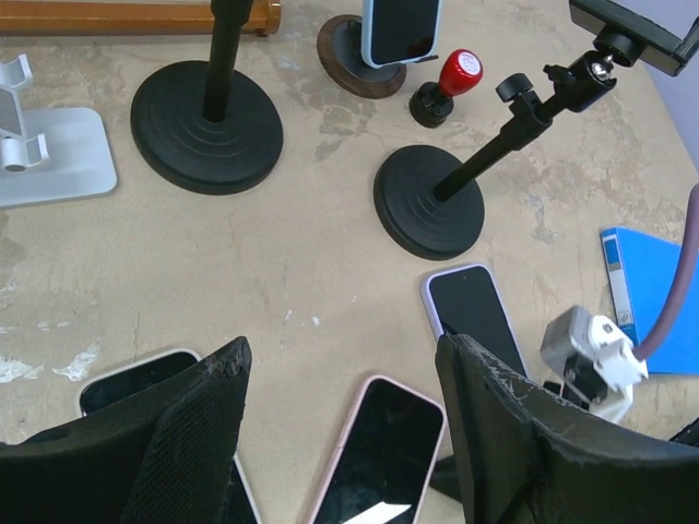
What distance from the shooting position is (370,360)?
1.211 ft

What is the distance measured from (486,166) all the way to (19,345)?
337 millimetres

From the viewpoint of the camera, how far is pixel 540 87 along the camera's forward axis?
0.560 meters

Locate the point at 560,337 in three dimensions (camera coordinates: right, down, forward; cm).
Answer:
(11.6, 4.2, 24.9)

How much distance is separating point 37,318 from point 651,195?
2.160 ft

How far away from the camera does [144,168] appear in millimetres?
351

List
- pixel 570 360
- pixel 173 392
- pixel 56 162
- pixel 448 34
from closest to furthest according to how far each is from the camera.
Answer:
pixel 173 392, pixel 570 360, pixel 56 162, pixel 448 34

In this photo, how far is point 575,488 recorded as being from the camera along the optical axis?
0.058 metres

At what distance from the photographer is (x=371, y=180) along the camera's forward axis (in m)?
0.423

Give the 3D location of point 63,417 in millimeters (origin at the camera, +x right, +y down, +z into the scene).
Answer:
(-169, 92, 287)

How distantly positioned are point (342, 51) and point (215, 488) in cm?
41.5

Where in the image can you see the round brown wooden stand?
[352, 56]

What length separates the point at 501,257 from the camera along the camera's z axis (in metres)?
0.453

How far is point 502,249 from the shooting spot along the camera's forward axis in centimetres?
45.6

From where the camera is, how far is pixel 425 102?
1.474 feet

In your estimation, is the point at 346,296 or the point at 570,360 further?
the point at 346,296

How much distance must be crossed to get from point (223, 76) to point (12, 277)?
0.182m

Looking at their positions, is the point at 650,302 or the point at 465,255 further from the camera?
the point at 650,302
